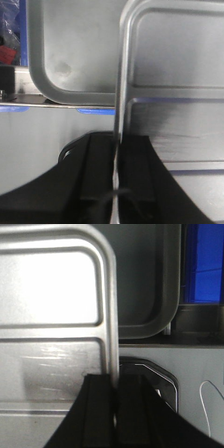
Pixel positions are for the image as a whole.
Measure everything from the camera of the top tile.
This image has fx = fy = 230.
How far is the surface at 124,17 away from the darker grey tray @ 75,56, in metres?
My estimate is 0.13m.
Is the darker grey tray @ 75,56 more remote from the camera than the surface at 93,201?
Yes.
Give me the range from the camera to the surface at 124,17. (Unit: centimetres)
I'd say 11cm.
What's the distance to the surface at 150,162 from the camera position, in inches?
Approximately 4in.
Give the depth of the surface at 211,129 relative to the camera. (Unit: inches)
Approximately 5in.
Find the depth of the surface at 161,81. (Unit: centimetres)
It's roughly 12cm from the lens.
